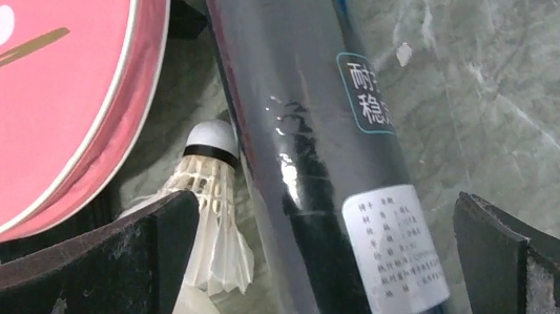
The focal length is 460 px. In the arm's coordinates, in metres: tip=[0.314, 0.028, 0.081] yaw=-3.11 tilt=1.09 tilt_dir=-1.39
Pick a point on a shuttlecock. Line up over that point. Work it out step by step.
Shuttlecock: at (221, 260)
Going straight down, the gripper lands at: (327, 203)
Offset right in the image ≈ -0.059 m
Offset up in the image ≈ -0.021 m
Image right, in the arm's axes = (cos(yaw), sin(yaw)) = (cos(-3.11), sin(-3.11)) = (-1.000, -0.032)
Image up, in the arm's axes = (-sin(yaw), cos(yaw)) = (0.032, -1.000)
Move = offset right * image right + offset up * image up = -0.059 * (-1.000, -0.032) + (-0.021) * (0.032, -1.000) = (0.058, 0.023) m
Goal = tip + move = (0.314, 0.028) + (0.058, 0.023) = (0.372, 0.051) m
Length of the move = sqrt(0.058^2 + 0.023^2) = 0.062 m
Lined up before moving (within 0.02 m)? 0.062 >= 0.02, so no
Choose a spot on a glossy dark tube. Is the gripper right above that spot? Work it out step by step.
Glossy dark tube: at (357, 273)
Going straight down, the gripper lands at: (327, 203)
Offset right in the image ≈ 0.010 m
Offset up in the image ≈ -0.022 m
Image right, in the arm's axes = (cos(yaw), sin(yaw)) = (cos(-3.11), sin(-3.11)) = (-1.000, -0.032)
Image up, in the arm's axes = (-sin(yaw), cos(yaw)) = (0.032, -1.000)
Move = offset right * image right + offset up * image up = 0.010 * (-1.000, -0.032) + (-0.022) * (0.032, -1.000) = (-0.011, 0.022) m
Goal = tip + move = (0.314, 0.028) + (-0.011, 0.022) = (0.303, 0.050) m
Length of the move = sqrt((-0.011)^2 + 0.022^2) = 0.025 m
Lined up (within 0.02 m)? 0.025 >= 0.02, so no
